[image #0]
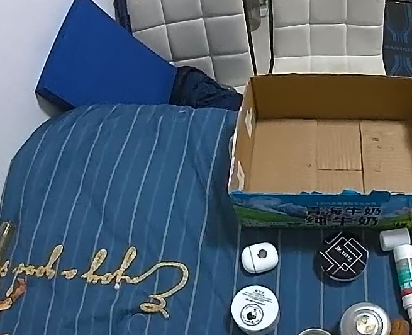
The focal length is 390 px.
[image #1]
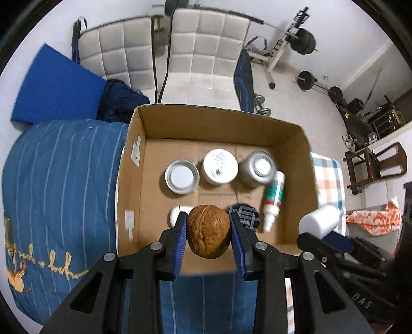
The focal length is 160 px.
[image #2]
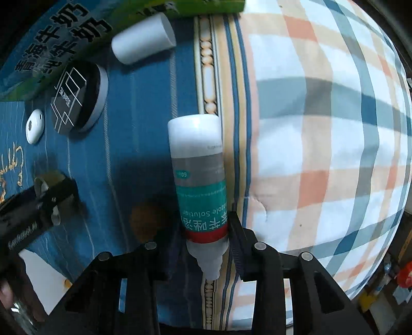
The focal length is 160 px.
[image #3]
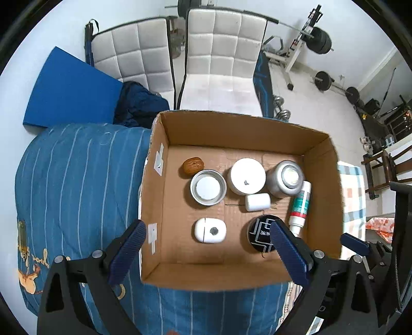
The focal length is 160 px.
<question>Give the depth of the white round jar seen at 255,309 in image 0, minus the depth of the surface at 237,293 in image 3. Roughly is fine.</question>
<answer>25 centimetres</answer>
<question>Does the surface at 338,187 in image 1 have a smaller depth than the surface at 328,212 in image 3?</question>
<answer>no</answer>
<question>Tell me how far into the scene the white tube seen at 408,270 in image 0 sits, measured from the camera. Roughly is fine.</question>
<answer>about 49 centimetres</answer>
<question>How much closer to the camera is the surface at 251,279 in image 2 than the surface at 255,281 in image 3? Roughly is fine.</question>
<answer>12 centimetres</answer>
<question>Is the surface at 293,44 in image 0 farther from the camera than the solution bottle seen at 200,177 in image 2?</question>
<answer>yes</answer>
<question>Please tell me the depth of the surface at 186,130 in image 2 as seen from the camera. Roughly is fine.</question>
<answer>about 8 centimetres</answer>
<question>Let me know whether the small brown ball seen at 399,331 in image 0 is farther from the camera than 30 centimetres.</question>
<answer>yes</answer>
